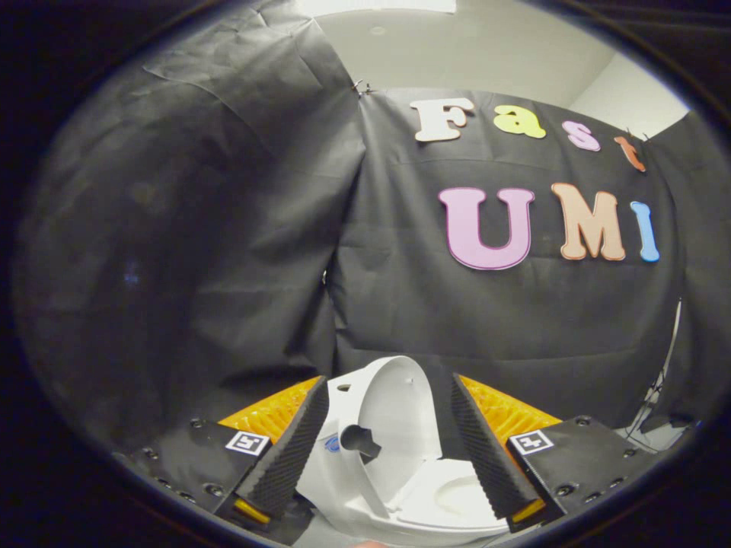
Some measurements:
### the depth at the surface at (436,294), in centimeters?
72.4 centimeters.

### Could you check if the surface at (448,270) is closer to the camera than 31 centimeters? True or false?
False.

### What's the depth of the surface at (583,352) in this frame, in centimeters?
I'd say 54.3 centimeters.

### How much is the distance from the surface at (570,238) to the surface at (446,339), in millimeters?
I'd say 573 millimeters.

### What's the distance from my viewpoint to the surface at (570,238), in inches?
24.1 inches, roughly.

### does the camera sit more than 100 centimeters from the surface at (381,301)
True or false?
False.

